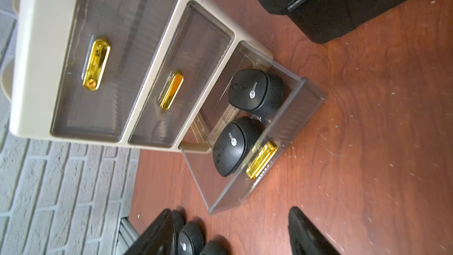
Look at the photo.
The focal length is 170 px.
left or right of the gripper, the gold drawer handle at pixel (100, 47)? left
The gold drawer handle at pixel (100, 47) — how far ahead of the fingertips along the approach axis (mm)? 107 millimetres
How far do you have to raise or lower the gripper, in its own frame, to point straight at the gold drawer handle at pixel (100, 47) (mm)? up 76 millimetres
